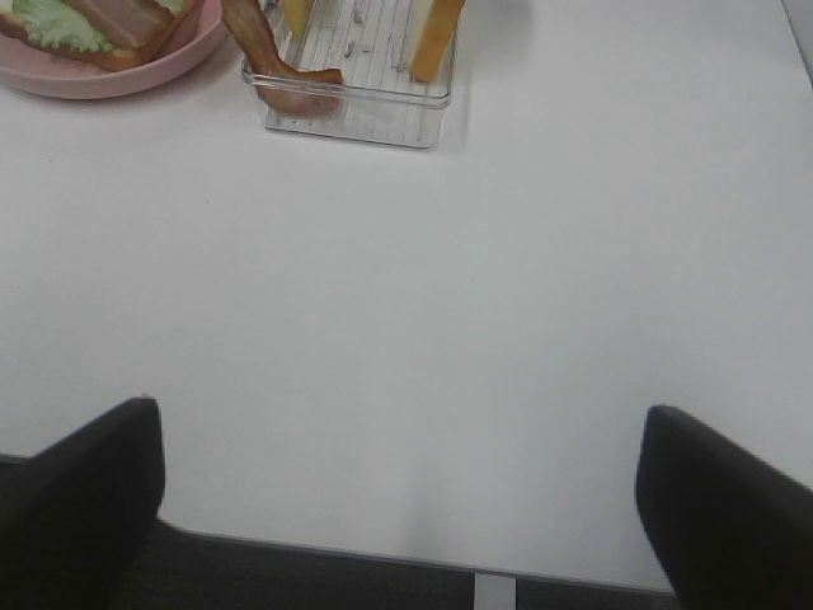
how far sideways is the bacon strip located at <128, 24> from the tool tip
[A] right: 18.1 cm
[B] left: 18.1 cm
[B]
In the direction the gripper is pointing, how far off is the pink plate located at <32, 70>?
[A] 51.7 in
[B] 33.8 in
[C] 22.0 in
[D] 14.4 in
[D]
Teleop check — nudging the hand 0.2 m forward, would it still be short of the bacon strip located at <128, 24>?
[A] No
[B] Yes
[B]
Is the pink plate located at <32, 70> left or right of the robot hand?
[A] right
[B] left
[B]
